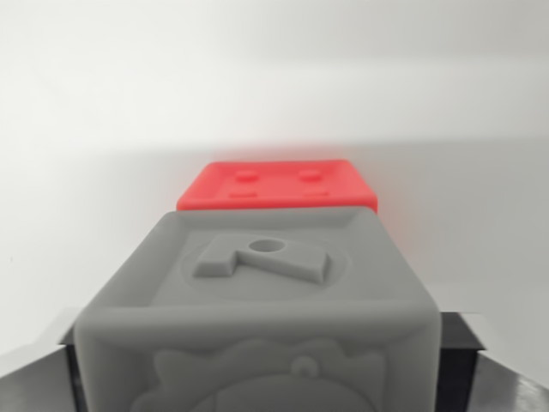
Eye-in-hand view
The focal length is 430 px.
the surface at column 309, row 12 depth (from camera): 15 centimeters.
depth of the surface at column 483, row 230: 17 centimeters.
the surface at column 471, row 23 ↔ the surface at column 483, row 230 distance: 8 centimeters.
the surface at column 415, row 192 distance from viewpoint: 17 centimeters.
